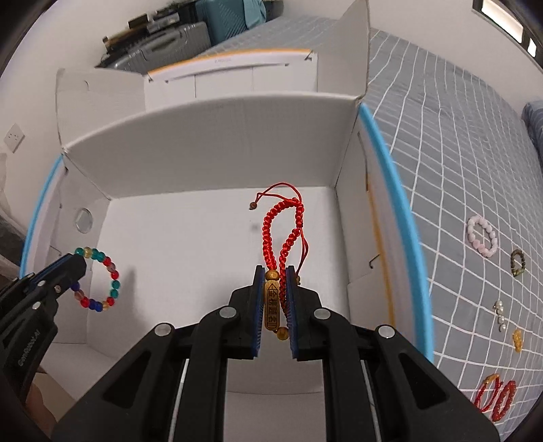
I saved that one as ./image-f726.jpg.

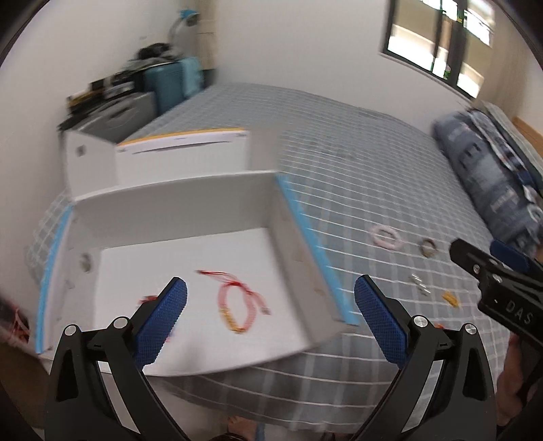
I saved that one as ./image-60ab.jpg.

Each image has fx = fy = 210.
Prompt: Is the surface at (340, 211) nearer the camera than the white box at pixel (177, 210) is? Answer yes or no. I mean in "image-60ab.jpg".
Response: no

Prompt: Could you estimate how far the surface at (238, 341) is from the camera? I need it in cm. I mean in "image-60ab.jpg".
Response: 24.0

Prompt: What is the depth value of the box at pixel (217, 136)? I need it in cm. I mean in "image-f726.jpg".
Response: 17.1

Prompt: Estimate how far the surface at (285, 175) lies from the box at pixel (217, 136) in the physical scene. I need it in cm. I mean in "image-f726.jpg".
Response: 8.5

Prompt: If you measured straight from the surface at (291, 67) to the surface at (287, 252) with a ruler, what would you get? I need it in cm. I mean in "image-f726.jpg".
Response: 34.3

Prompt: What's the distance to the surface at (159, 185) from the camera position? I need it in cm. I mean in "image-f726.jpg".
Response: 22.8

